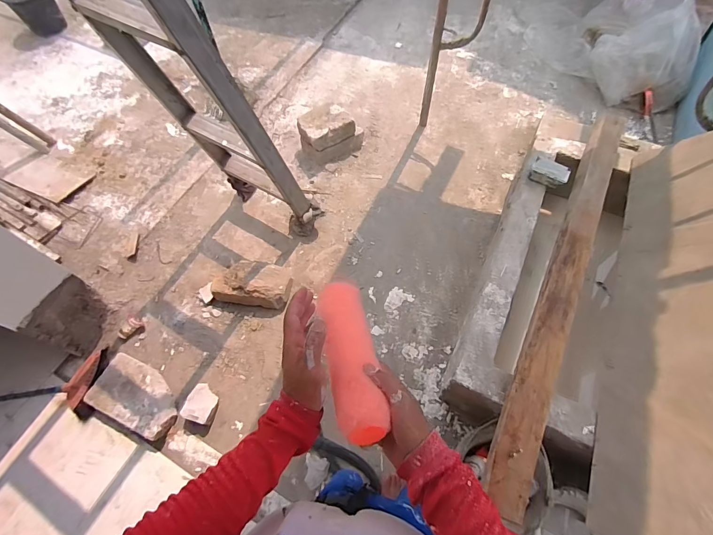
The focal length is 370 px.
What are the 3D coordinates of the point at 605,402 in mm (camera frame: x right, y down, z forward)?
(730, 396, 1073)

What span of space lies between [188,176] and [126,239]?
44.9cm

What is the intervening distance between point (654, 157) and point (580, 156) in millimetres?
269

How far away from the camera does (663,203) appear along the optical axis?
1.30 m

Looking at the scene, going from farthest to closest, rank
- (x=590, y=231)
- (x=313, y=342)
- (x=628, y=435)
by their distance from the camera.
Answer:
(x=590, y=231) → (x=628, y=435) → (x=313, y=342)

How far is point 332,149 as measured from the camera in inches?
75.09

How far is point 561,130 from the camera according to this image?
1.93 metres

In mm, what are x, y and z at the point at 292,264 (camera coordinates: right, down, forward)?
(-296, -14, 1688)

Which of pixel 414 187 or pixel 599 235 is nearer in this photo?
pixel 599 235

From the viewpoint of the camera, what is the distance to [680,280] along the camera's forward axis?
109.8 cm

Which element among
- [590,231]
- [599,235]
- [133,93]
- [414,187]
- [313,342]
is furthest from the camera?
[133,93]

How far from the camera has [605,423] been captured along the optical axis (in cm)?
103.9

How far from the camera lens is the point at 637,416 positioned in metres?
0.98

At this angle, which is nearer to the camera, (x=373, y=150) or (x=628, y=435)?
(x=628, y=435)

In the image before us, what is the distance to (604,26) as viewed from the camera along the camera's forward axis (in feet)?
7.14

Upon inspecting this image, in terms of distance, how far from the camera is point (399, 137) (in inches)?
81.25

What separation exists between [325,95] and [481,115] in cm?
95.0

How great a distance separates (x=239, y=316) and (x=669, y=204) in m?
1.68

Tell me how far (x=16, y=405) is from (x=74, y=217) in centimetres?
89.1

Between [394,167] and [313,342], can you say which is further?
[394,167]

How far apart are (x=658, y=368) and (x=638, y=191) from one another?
30.08 inches

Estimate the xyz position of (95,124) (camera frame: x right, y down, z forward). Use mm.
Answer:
(-1580, -862, 2208)

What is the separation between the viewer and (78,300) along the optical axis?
4.557ft
